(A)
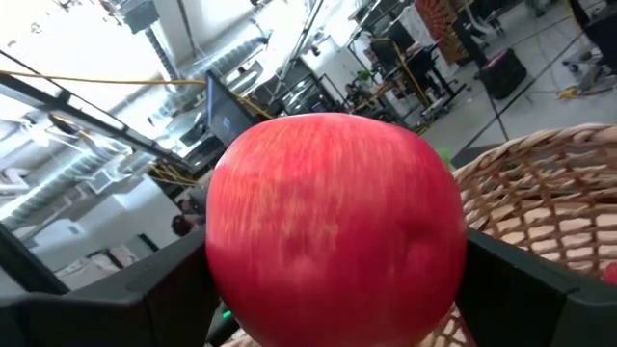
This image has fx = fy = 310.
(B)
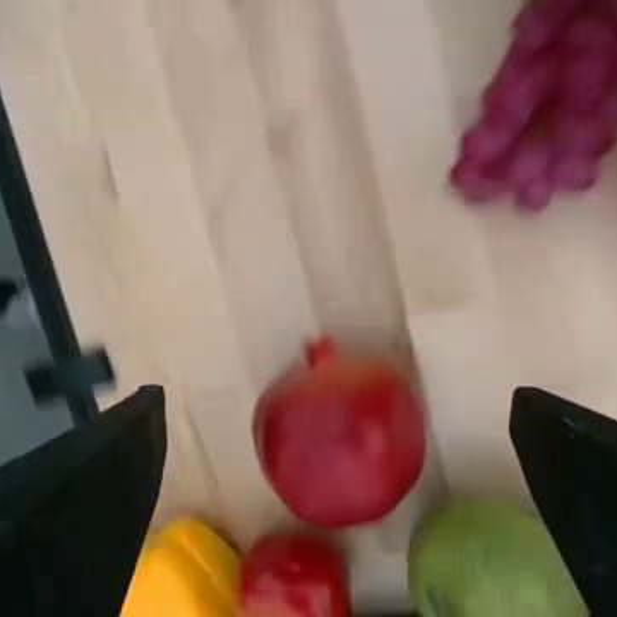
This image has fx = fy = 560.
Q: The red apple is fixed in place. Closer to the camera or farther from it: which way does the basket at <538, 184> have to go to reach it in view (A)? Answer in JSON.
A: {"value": "closer"}
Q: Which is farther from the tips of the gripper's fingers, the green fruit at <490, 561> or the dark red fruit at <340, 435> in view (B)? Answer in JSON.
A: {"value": "green fruit"}
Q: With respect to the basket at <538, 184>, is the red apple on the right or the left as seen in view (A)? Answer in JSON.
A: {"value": "left"}
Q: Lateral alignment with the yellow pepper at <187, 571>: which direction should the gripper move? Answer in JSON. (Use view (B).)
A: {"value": "left"}
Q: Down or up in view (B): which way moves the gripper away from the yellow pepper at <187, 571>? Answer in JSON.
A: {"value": "up"}
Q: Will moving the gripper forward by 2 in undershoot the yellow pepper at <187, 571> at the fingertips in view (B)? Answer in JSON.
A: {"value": true}
